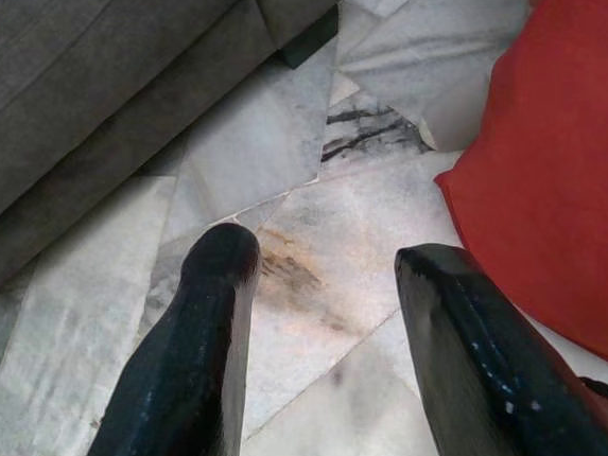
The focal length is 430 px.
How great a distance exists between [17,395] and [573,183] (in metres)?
0.89

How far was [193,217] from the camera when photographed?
0.76 metres

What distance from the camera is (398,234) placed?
2.137ft

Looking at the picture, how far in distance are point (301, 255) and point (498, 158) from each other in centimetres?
32.5

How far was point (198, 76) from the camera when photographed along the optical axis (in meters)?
0.67

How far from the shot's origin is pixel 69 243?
0.82 meters

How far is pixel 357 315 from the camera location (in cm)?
62.7

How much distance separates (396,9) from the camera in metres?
0.81

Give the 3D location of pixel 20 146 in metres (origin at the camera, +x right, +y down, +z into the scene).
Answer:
(-0.366, -0.105, 0.545)

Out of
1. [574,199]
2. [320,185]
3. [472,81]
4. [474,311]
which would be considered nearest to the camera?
[474,311]

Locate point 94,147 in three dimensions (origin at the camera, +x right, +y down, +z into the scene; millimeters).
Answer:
(-316, -121, 642)

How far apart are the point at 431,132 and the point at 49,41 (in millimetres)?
523

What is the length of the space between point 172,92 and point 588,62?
53.6 centimetres

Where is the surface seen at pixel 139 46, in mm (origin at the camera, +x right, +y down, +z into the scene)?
(-212, -234, 548)

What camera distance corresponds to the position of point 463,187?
1.840 ft

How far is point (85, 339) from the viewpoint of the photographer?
2.403ft

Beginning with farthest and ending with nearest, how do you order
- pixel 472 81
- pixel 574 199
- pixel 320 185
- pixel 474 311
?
1. pixel 320 185
2. pixel 472 81
3. pixel 574 199
4. pixel 474 311

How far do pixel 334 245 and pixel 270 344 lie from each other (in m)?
0.18

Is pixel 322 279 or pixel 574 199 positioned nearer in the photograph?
pixel 574 199

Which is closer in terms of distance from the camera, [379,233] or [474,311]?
[474,311]

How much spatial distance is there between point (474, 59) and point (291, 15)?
12.29 inches

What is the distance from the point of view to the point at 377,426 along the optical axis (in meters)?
0.57
